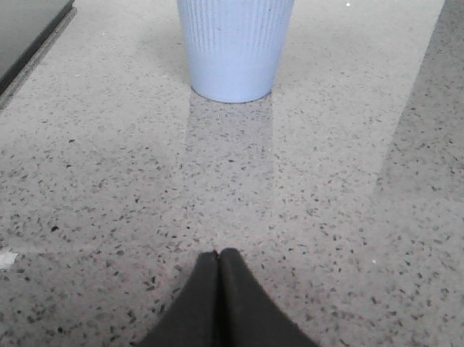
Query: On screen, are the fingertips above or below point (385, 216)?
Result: The fingertips appear below point (385, 216) in the shot.
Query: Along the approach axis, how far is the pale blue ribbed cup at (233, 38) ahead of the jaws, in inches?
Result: 5.0 inches from the fingertips.
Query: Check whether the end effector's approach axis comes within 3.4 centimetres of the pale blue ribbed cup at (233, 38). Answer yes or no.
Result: No.
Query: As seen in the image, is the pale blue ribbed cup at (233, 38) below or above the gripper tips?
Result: In the image, the pale blue ribbed cup at (233, 38) is above the gripper tips.
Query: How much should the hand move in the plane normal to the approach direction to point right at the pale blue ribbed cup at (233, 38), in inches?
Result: Move the gripper 0.3 inches to the right and 2.7 inches up.
